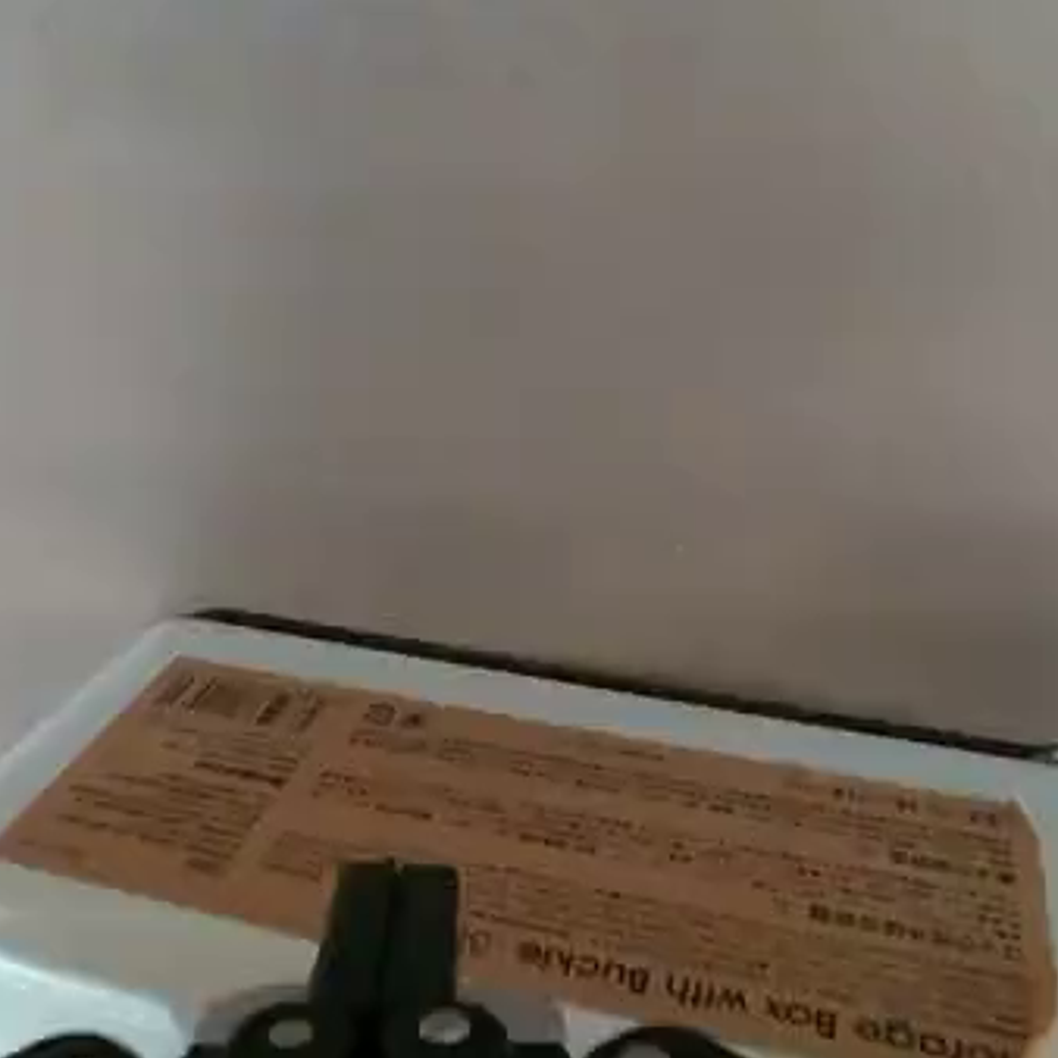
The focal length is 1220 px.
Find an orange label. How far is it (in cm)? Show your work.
Location: (561, 827)
Endpoints: (99, 734), (1054, 967)
Size in the image = √((1054 - 99)² + (967 - 734)²) = 983 px
Physical size ≈ 15.4 cm
Depth = focal length × physical size / size in the image = 1220 × 15.4 / 983 = 19.1 cm
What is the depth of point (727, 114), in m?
0.184
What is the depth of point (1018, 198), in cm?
17.6
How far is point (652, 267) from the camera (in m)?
0.198
